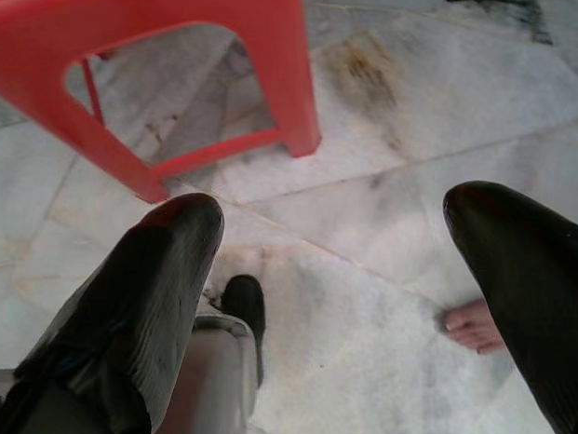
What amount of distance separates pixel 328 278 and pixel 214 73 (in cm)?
41.8

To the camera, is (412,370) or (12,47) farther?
(412,370)

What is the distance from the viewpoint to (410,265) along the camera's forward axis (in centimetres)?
64.3

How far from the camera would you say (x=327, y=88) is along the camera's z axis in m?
0.675

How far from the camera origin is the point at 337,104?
672 millimetres

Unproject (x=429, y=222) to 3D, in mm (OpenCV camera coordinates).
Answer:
(240, 9, 649)

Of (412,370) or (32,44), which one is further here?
(412,370)

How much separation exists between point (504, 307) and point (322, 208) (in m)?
0.574

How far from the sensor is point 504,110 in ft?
2.190

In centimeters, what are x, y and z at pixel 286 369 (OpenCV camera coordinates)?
(-0.5, 25.3, 63.1)

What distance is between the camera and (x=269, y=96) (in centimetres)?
42.5

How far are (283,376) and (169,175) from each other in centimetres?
37.3

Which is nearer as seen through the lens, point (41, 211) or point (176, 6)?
point (176, 6)

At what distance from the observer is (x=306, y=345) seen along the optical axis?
634 mm

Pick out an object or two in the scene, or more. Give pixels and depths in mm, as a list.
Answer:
- red stool (166, 75): 683 mm

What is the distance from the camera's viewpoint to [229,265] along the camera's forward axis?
2.130 feet

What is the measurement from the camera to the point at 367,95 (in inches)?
26.49
